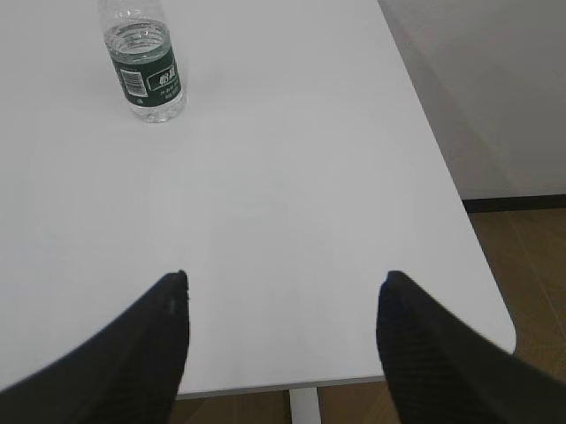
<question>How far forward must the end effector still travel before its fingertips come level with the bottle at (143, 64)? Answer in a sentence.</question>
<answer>It's 0.325 m.</answer>
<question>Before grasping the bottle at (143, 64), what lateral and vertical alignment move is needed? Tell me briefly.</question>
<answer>About 0.122 m to the left and 0.016 m up.</answer>
